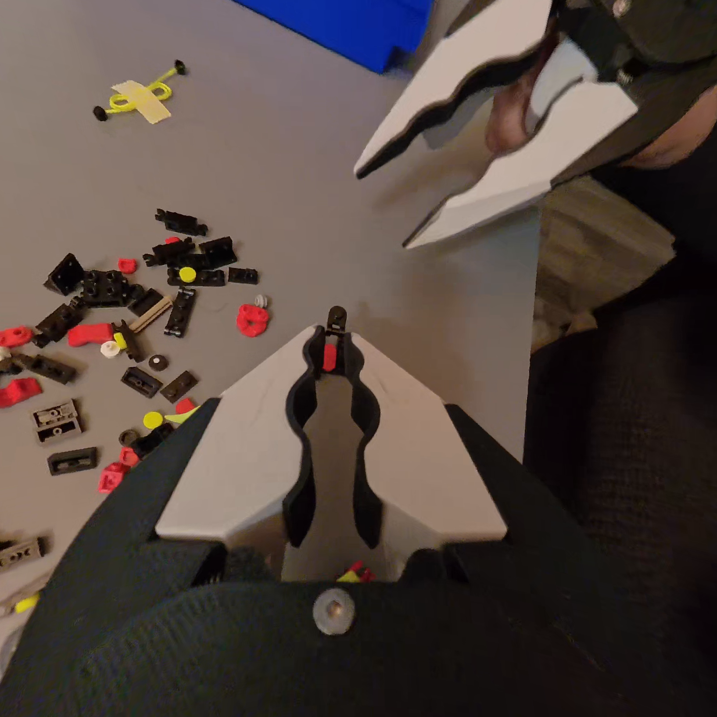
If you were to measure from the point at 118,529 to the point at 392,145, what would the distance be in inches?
7.03

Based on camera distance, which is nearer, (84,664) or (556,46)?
(84,664)

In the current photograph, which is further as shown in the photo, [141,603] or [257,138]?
[257,138]

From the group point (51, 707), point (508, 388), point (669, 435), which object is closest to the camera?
point (51, 707)

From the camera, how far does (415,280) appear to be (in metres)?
0.244

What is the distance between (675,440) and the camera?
18.1 cm

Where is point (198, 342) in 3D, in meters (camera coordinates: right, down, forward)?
(-0.084, -0.008, 0.181)

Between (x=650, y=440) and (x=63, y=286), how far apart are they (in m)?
0.296

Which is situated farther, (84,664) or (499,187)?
(499,187)

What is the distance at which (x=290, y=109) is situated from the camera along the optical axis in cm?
26.3

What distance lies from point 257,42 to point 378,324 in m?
0.247

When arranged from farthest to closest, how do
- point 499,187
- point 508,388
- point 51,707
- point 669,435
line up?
1. point 508,388
2. point 669,435
3. point 499,187
4. point 51,707

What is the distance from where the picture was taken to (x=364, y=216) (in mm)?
249

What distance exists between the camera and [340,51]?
302mm

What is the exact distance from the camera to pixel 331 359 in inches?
6.65

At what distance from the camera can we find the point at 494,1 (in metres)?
0.157

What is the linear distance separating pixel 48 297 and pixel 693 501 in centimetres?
31.4

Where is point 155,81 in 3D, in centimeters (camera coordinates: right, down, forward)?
(-13.4, -18.2, 23.1)

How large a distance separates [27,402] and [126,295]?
64mm

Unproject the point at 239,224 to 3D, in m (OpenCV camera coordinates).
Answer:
(-0.073, -0.082, 0.214)

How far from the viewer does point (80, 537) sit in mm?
60

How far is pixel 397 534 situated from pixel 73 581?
0.182 ft

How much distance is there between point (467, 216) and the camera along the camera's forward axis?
166 mm
